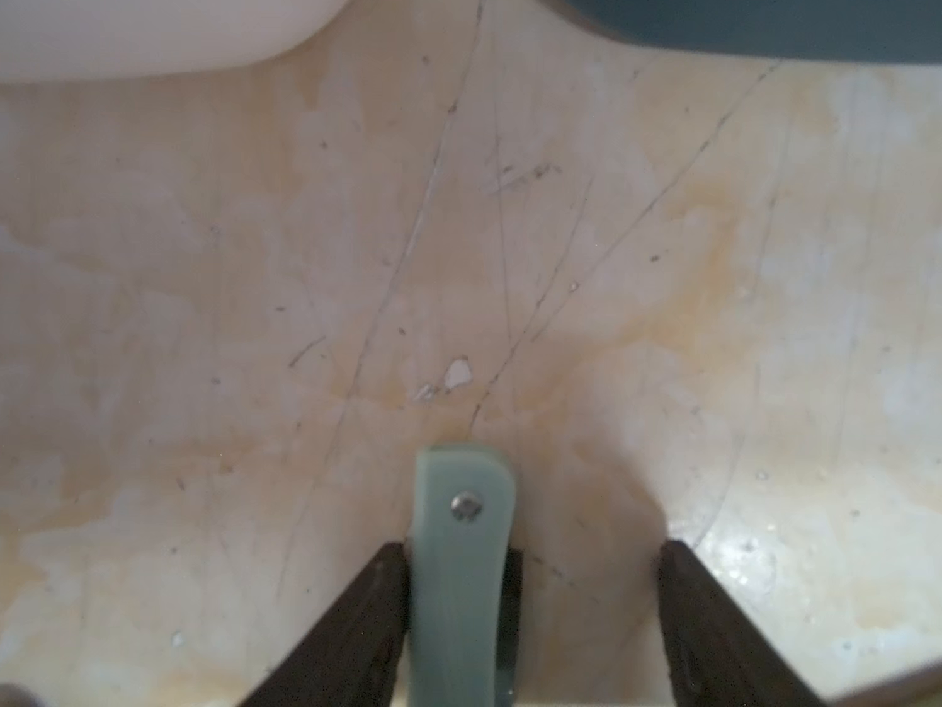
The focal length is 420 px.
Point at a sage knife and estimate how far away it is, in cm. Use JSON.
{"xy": [462, 578], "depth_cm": 9.0}
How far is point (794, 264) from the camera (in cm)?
9.6
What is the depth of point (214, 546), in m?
0.099
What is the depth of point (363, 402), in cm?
9.8
